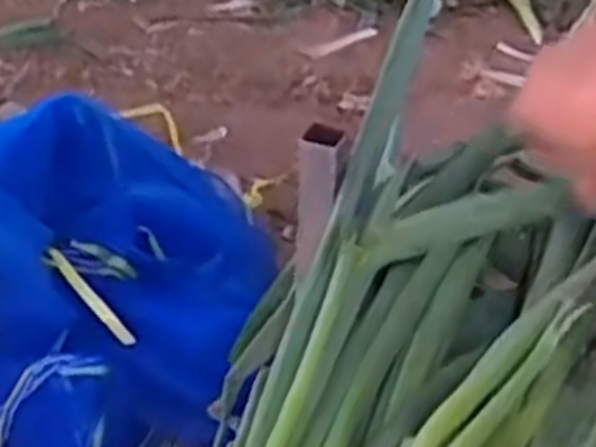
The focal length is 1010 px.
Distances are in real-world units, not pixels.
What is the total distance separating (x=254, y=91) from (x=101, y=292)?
0.72 metres

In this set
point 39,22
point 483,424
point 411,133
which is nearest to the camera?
point 483,424

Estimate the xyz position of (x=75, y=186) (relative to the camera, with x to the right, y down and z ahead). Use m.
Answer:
(-0.240, -0.040, 1.067)

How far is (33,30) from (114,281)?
3.055 ft

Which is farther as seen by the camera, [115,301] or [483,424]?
[115,301]

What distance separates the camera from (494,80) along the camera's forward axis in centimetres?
174.0

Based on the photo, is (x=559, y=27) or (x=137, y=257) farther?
(x=559, y=27)

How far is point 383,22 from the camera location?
6.103ft

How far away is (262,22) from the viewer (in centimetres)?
188.6

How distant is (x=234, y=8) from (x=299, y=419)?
146.6 cm

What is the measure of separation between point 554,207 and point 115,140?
2.305 ft

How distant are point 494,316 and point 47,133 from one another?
654mm

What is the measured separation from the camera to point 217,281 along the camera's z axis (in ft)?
3.52

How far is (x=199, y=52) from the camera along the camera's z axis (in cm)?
172.3

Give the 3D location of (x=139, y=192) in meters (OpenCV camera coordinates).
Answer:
(-0.180, -0.035, 1.129)

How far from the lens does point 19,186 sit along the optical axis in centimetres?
100.3

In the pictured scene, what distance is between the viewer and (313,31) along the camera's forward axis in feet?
6.07

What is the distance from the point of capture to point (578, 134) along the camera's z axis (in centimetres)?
50.7

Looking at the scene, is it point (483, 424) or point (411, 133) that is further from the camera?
point (411, 133)

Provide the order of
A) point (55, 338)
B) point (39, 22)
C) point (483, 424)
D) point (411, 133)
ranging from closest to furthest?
point (483, 424) < point (55, 338) < point (411, 133) < point (39, 22)

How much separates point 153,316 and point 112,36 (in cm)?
92.1

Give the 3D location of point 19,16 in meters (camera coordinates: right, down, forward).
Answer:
(-0.526, -0.393, 1.859)

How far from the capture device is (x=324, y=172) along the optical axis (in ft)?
2.11
